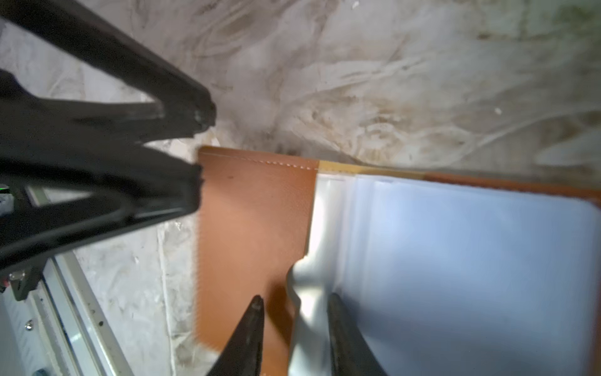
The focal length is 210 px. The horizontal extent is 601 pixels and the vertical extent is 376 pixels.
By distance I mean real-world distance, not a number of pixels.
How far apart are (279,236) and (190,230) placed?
0.07 meters

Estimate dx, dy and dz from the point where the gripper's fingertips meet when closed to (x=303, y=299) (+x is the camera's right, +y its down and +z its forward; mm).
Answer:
(3, -1, 5)

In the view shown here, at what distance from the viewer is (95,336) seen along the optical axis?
17.8cm

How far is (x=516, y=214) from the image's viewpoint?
0.07 m

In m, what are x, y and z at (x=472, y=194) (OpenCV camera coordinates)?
(0.065, 0.003, 0.078)

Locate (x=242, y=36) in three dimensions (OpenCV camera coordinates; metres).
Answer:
(-0.033, -0.086, 0.129)

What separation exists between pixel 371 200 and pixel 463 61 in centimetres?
6.2

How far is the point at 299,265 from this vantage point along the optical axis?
10.2cm

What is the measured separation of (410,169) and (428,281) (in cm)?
4.1

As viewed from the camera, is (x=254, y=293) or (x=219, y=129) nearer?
(x=254, y=293)

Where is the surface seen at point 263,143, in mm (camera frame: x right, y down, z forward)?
(-19, -23, 119)

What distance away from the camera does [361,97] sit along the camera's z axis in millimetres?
99

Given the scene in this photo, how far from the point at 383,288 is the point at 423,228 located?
1.09 inches

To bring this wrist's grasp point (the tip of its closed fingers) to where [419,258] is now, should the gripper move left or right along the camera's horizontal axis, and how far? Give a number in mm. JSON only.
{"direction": "right", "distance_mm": 47}

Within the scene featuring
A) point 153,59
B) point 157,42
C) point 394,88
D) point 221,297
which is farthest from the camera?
point 157,42

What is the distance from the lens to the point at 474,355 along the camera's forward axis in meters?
0.07

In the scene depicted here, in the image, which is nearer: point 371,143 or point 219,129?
point 371,143

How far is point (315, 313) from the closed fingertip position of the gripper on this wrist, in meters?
0.01

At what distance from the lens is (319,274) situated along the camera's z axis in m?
0.10

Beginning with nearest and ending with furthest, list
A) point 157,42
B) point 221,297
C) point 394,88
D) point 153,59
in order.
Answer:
point 153,59
point 394,88
point 221,297
point 157,42

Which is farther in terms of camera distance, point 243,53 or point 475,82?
point 243,53

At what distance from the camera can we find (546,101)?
0.07 meters

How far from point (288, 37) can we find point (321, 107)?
4.4 centimetres

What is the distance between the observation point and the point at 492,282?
0.07 metres

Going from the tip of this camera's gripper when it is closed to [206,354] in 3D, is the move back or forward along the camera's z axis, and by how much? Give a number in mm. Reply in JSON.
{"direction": "forward", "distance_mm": 33}

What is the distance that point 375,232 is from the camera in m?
0.09
